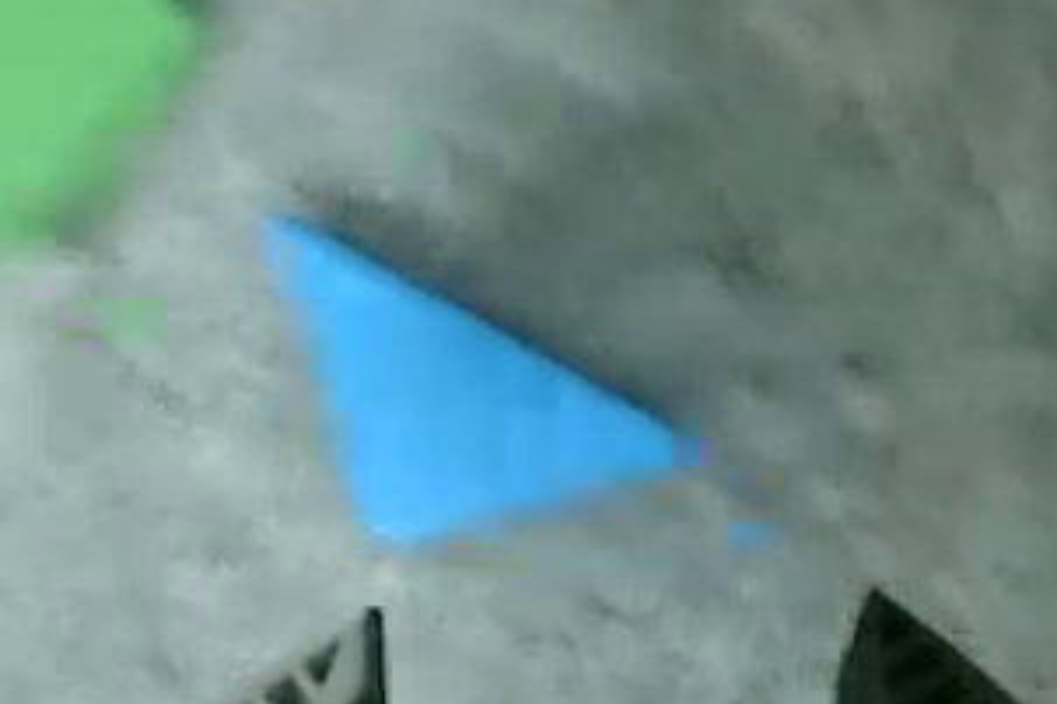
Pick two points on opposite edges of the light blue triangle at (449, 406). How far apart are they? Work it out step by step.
True size ≈ 2.4 cm
Endpoints: (381, 536), (496, 320)
Size in pixels = sqrt((496 - 381)^2 + (536 - 320)^2) = 245 px
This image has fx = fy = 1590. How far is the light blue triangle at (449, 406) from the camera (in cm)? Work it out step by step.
Distance = focal length * true size / size in pixels = 1590 * 2.4 / 245 = 15.6 cm
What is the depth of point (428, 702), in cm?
16.4
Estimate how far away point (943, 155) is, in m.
0.155
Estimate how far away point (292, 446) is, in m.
0.163
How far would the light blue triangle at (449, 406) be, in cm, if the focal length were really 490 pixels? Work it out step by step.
Distance = focal length * true size / size in pixels = 490 * 2.4 / 245 = 4.8 cm
